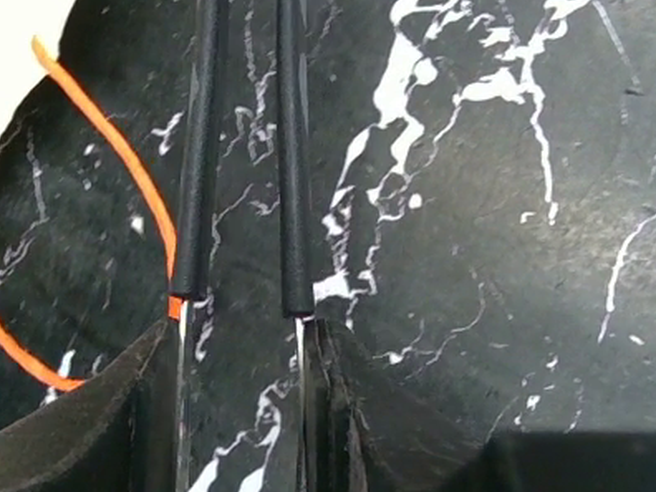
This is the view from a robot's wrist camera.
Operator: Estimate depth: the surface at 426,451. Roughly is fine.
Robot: Roughly 8 cm.
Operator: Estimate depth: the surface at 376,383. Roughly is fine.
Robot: Roughly 10 cm.
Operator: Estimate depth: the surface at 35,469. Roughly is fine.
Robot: Roughly 7 cm.
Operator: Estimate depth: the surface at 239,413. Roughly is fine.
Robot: Roughly 24 cm.
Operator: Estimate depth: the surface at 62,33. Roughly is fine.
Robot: Roughly 27 cm.
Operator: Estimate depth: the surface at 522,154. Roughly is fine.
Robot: Roughly 23 cm.
